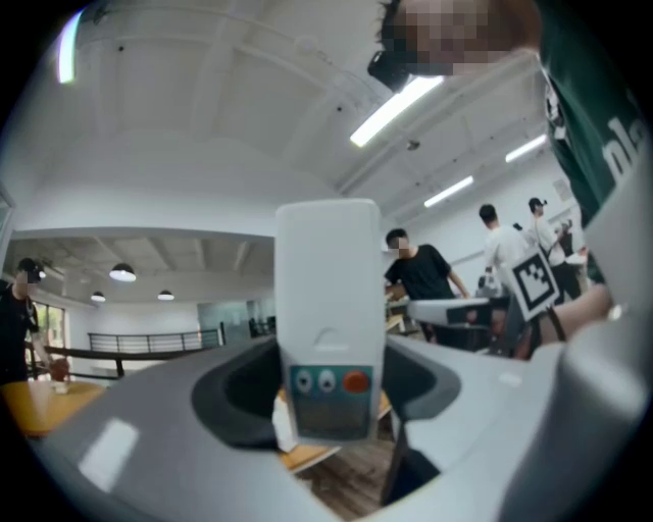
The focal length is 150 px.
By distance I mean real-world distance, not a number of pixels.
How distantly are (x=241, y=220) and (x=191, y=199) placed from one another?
600 millimetres

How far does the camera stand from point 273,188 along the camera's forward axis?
6.504 ft

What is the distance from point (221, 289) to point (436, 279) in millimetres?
6614

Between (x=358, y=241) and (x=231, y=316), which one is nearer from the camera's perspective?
(x=358, y=241)

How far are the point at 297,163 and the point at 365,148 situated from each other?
1223 millimetres

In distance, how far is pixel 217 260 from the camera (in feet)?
15.89

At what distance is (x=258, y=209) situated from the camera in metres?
1.73

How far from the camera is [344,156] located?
2.41m

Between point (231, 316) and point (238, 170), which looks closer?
point (238, 170)

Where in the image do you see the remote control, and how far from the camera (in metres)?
(330, 305), 0.077 metres

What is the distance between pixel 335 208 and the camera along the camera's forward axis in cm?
8.3

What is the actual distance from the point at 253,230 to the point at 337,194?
1952 mm

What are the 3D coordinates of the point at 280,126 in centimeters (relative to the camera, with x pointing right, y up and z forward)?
(-67.5, 193.2, 172.6)

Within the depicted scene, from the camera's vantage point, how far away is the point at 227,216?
145.4cm

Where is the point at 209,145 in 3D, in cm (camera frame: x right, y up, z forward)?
(-160.7, 159.8, 148.7)

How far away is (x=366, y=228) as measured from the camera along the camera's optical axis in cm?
8.1

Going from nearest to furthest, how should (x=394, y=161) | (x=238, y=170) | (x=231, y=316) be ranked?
(x=238, y=170), (x=394, y=161), (x=231, y=316)

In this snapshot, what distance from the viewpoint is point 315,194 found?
251.4 cm
